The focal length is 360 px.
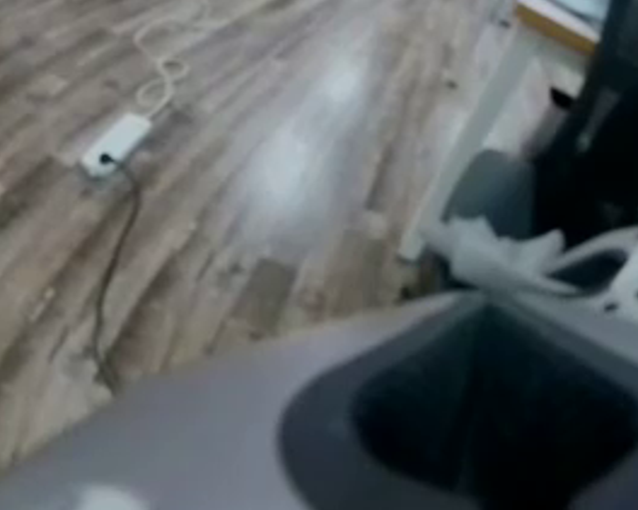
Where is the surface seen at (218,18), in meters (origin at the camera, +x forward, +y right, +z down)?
(1.513, -0.538, -1.003)

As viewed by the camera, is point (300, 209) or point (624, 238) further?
point (300, 209)

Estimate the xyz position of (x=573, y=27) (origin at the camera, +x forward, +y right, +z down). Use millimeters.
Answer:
(371, 364, -327)

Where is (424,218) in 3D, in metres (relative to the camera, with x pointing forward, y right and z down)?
(0.848, 0.240, -0.078)

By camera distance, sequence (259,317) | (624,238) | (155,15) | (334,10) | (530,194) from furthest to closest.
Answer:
1. (334,10)
2. (155,15)
3. (259,317)
4. (530,194)
5. (624,238)

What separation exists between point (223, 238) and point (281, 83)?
0.692m

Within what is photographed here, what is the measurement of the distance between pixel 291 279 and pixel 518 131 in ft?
4.057

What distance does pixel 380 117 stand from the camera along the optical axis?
1.318 meters

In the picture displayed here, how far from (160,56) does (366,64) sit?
85.9 cm

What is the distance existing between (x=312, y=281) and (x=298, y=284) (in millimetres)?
35

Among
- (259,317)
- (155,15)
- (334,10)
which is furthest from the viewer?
(334,10)

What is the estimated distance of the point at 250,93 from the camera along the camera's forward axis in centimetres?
128.2

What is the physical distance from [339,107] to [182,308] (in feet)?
2.831

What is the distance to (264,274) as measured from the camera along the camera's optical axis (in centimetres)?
94.6

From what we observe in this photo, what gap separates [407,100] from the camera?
1.404 m

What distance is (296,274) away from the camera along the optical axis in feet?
3.131

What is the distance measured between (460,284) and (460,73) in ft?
5.775

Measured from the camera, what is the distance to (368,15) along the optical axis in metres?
1.809

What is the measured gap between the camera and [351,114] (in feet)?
4.278

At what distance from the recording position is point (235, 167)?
3.614ft

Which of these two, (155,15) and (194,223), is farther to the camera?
(155,15)

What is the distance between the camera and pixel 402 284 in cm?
96.4

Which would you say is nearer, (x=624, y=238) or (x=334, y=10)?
(x=624, y=238)
